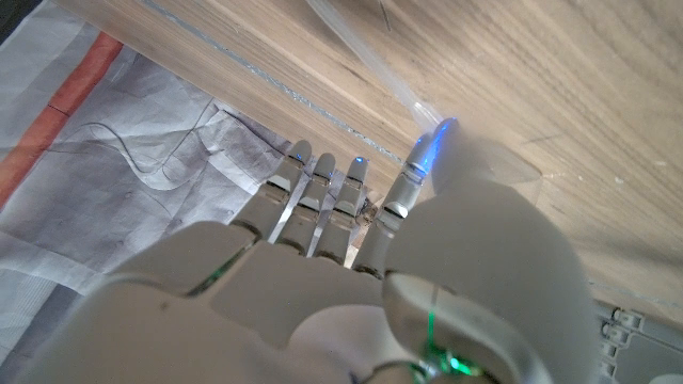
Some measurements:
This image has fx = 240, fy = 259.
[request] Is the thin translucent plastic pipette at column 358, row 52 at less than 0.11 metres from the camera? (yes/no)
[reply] no
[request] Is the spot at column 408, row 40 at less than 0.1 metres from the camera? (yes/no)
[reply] no
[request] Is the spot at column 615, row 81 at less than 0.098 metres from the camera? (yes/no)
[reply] no
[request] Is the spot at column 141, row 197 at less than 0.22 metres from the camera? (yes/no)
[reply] no
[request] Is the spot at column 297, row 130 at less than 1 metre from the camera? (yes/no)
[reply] yes
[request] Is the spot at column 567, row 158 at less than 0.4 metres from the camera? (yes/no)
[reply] yes
